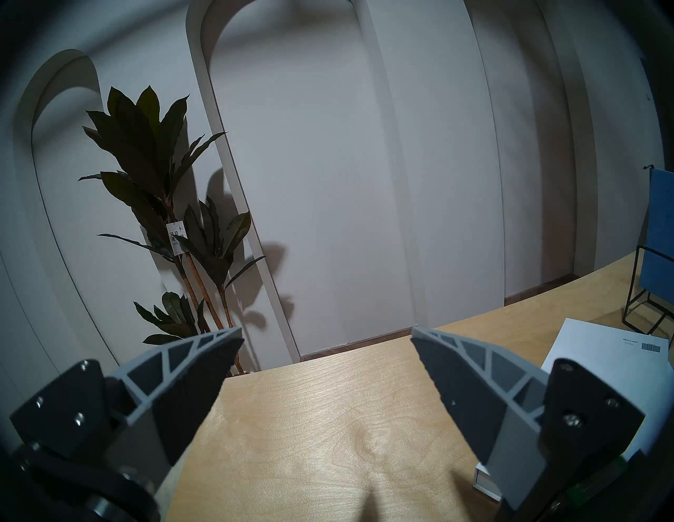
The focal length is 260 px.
I'd like to know which is nearer the camera: point x=266, y=166 or point x=438, y=134.
Point x=438, y=134.
what is distance of point x=397, y=221 to the camera
Measure in feet.
4.7 feet.
Which is further into the scene, point x=177, y=66 or point x=513, y=181?
Point x=513, y=181.
Is point x=384, y=112 more distant from the camera than 2 feet? True or false?
True.
Quick sanity check: point x=365, y=188 more than 6.9 feet out from the camera? True or false?
False.
